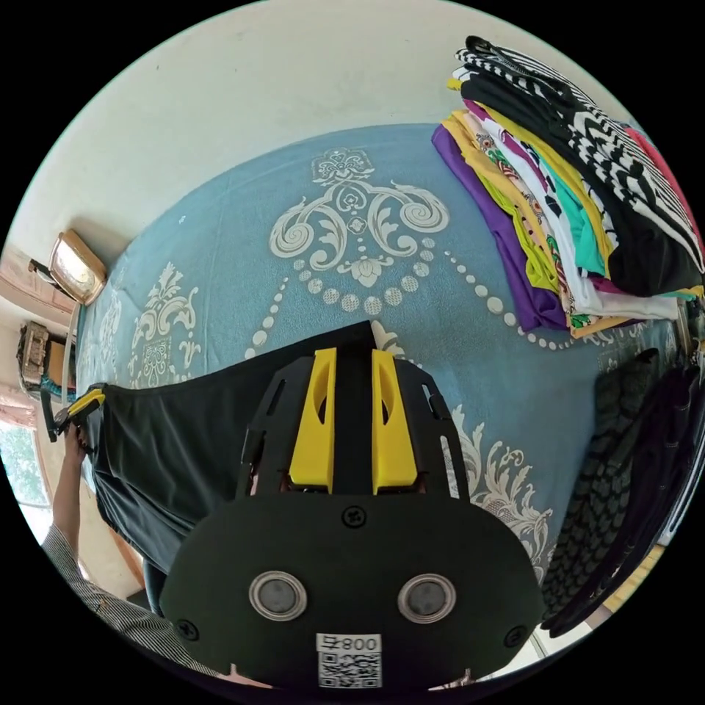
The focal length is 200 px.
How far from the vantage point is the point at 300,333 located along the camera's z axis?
7.69 inches

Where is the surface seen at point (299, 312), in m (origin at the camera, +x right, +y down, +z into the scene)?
(-0.057, -0.046, 0.200)

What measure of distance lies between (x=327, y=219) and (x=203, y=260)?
0.670 feet

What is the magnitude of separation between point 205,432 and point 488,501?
0.309 metres

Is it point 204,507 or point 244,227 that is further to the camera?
point 244,227

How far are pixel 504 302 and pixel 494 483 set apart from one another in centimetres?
17.2

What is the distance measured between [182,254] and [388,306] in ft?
1.225

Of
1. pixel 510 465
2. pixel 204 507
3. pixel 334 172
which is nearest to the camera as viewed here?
pixel 510 465

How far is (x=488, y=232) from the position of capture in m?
0.183

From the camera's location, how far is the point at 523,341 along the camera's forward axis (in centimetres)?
15.9

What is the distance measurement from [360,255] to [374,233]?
0.033 metres

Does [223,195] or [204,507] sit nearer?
[204,507]

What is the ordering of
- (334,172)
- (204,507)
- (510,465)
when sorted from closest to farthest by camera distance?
(510,465), (204,507), (334,172)

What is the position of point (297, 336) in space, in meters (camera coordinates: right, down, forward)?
(-0.058, -0.021, 0.195)

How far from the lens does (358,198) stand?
0.216m

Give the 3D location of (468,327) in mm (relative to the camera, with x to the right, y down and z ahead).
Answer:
(102, -27, 171)

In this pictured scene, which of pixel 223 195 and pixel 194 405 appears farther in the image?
pixel 223 195

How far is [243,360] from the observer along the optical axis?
0.202 metres

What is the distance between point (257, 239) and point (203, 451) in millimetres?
277

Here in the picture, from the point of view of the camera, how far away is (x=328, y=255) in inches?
8.14

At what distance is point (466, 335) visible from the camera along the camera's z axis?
17.0cm

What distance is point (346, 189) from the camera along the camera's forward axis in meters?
0.222

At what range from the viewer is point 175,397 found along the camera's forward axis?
0.215 meters
